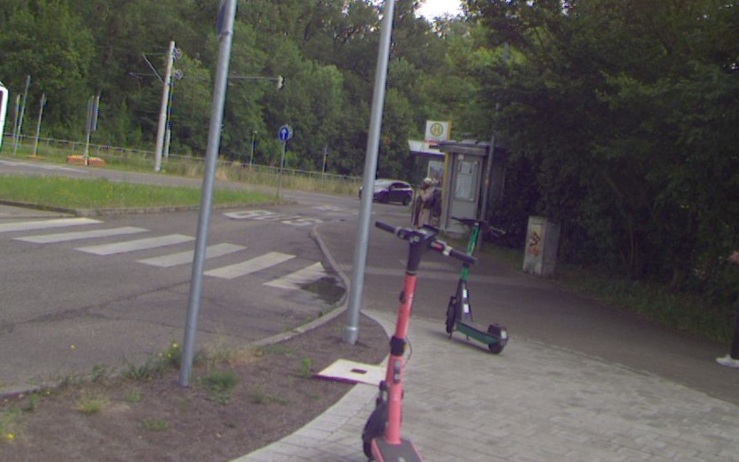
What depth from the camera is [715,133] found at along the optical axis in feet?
45.9

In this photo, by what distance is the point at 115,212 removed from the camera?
19254 millimetres

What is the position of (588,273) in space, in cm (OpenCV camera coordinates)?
(479, 88, 1958)

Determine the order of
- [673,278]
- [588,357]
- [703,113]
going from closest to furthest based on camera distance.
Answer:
1. [588,357]
2. [703,113]
3. [673,278]

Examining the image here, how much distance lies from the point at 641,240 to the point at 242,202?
14213 millimetres

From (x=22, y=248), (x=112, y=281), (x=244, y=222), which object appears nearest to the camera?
(x=112, y=281)

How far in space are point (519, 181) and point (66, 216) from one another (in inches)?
458

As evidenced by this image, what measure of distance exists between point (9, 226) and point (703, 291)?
13277 millimetres

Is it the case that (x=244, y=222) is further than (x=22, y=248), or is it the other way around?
(x=244, y=222)

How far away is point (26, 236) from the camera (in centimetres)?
1397

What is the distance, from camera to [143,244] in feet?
50.5

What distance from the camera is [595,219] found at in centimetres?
1993

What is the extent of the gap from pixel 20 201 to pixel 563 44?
37.5 ft

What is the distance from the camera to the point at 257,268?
48.8 feet

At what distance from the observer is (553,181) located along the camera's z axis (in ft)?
69.4

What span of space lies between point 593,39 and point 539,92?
126 centimetres

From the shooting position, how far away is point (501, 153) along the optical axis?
912 inches

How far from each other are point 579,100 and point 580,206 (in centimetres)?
585

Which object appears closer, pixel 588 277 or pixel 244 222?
pixel 588 277

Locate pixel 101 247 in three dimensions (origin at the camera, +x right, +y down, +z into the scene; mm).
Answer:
(-4320, 237, 14082)

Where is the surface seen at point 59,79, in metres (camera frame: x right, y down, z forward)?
(-23.37, -10.92, 64.96)

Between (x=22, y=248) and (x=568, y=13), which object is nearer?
(x=22, y=248)

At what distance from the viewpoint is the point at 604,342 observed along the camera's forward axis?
10.9 metres
